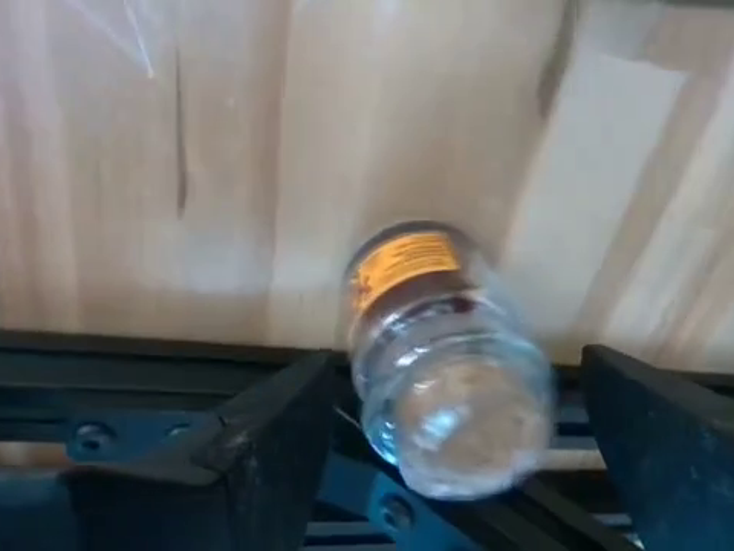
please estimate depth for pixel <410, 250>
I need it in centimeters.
12.8
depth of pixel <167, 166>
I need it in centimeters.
12.6
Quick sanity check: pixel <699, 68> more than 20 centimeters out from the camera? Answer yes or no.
no
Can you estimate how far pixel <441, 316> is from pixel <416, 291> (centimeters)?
1.0
